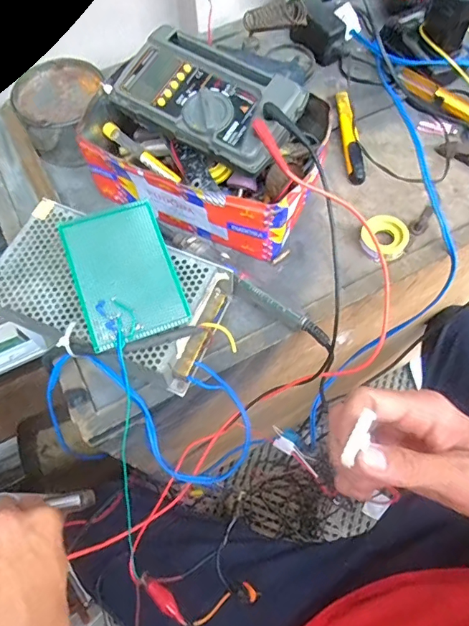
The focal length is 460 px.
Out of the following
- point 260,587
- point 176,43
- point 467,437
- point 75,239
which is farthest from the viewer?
point 260,587

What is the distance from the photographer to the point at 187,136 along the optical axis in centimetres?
43.1

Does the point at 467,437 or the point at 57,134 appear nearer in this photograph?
the point at 467,437

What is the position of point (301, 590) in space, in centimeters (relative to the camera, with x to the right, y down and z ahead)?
(7.4, 30.7, 50.9)

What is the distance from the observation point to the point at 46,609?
298 mm

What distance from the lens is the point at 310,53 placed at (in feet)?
1.940

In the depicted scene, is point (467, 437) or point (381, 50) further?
point (381, 50)

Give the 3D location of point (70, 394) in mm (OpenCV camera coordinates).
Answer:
(-148, 74, 415)

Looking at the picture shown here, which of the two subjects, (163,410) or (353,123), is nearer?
(163,410)

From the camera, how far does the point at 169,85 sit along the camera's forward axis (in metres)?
0.436

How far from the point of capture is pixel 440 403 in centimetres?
30.0

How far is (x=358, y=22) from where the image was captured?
0.563 meters

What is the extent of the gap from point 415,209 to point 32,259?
39.2cm

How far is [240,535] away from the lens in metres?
0.534

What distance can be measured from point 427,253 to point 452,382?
0.265 m

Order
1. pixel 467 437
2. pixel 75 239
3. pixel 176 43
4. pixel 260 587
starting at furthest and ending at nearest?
1. pixel 260 587
2. pixel 176 43
3. pixel 75 239
4. pixel 467 437

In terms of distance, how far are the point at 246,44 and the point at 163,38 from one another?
175 mm

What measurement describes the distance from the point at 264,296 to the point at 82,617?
21.99 inches

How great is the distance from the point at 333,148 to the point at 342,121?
36mm

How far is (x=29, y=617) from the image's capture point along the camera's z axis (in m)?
0.287

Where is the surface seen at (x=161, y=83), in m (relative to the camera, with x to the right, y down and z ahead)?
(-0.069, -0.218, 0.437)

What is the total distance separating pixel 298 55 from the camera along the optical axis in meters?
0.592

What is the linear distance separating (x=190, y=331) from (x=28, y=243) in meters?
0.176
